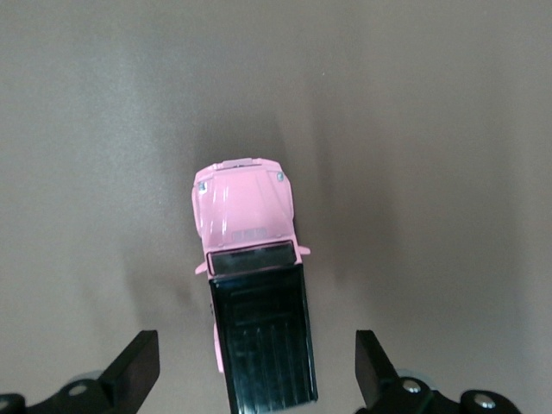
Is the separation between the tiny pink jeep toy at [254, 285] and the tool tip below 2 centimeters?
Nope
